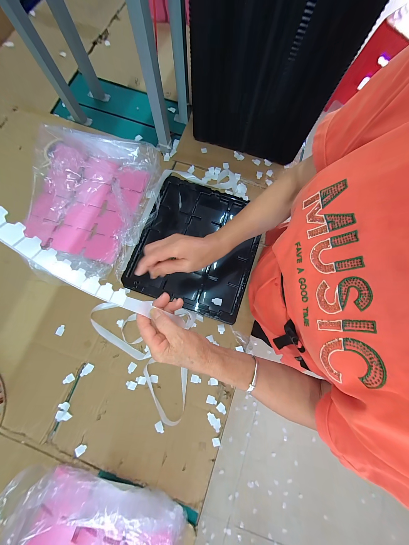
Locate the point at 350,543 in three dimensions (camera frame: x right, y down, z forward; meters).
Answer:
(0.869, 1.608, 1.138)

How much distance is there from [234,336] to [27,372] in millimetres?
563

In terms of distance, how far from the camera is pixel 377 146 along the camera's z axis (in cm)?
17.3

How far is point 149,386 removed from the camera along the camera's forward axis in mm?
494

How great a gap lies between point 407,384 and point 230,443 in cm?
137.7

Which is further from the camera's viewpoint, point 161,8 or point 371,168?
point 161,8

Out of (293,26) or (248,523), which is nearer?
(293,26)

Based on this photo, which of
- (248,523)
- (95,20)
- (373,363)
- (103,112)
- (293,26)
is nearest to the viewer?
(373,363)

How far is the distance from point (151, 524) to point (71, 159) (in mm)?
915

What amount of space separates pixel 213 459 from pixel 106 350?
379 millimetres

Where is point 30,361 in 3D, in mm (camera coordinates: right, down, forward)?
(-470, 239, 518)

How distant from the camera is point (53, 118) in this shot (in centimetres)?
65.7

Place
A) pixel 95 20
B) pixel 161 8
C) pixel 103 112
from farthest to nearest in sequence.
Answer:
1. pixel 95 20
2. pixel 161 8
3. pixel 103 112

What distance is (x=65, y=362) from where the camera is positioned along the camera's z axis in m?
0.511

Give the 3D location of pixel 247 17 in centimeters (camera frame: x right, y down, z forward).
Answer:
(8.5, -50.4, 37.9)

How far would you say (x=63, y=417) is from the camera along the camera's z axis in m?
0.480

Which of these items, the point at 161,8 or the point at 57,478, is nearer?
the point at 57,478

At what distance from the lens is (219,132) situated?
61.4 cm

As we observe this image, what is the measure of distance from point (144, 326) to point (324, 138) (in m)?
0.360

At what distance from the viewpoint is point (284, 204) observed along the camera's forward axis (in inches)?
13.90

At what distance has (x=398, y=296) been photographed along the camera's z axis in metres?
0.158

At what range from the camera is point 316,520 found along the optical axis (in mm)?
1099

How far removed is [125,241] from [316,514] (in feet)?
5.923
